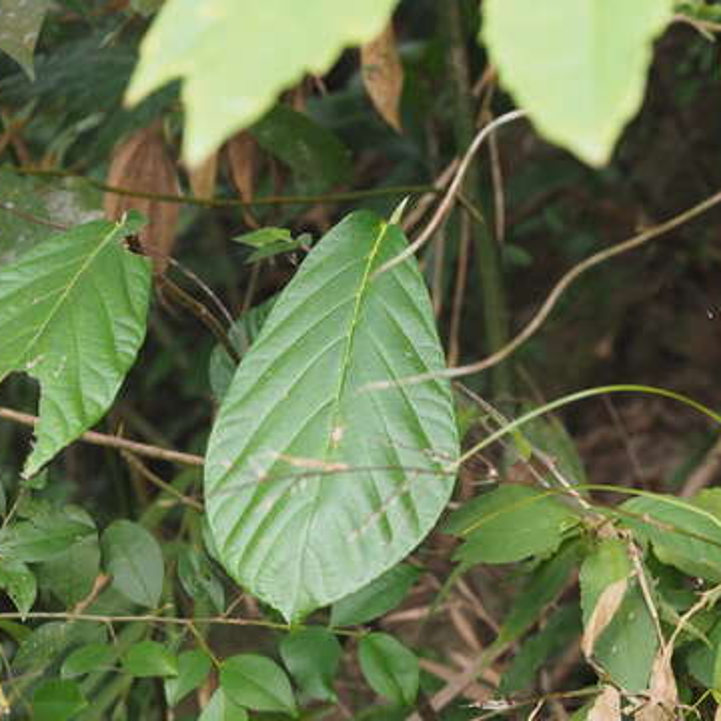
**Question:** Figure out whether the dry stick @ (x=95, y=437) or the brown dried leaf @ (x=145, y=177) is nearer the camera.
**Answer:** dry stick

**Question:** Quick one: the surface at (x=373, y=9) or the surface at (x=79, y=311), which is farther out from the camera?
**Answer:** surface at (x=79, y=311)

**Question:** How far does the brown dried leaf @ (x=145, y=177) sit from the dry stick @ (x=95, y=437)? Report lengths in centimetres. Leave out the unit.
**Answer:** 23.0

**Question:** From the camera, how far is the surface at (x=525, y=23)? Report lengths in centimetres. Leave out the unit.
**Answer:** 47.5

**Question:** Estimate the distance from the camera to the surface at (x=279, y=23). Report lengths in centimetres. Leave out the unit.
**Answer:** 47.1

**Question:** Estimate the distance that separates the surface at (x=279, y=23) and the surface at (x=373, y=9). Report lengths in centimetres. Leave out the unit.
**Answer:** 2.2

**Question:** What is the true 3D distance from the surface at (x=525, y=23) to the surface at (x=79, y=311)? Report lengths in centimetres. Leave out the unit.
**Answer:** 30.0

